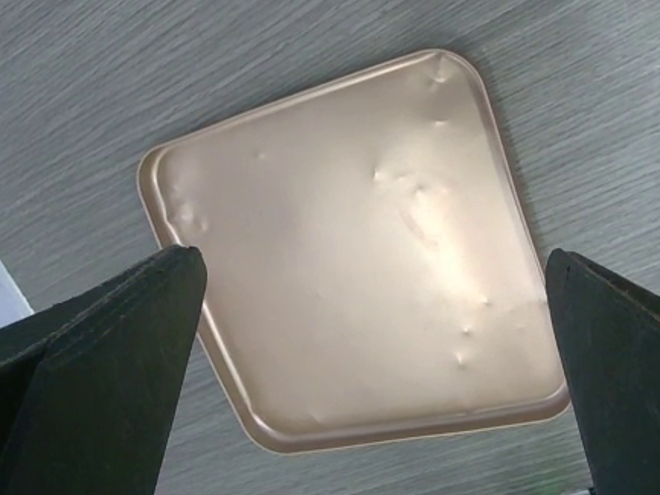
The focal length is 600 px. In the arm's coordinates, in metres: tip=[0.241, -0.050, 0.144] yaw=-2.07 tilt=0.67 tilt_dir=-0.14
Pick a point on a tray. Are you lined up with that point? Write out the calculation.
Tray: at (377, 309)
Going straight down, the gripper lands at: (453, 153)
Offset right in the image ≈ -0.037 m
Offset up in the image ≈ -0.084 m
Image right, in the arm's axes = (cos(yaw), sin(yaw)) = (cos(-2.07), sin(-2.07)) = (-0.479, -0.878)
Image up, in the arm's axes = (-sin(yaw), cos(yaw)) = (0.878, -0.479)
Move = offset right × image right + offset up × image up = -0.037 × (-0.479, -0.878) + (-0.084) × (0.878, -0.479) = (-0.056, 0.073) m
Goal = tip + move = (0.241, -0.050) + (-0.056, 0.073) = (0.185, 0.023) m
Length of the move = √((-0.056)² + 0.073²) = 0.092 m
Lined up (within 0.02 m)? 0.092 ≥ 0.02, so no
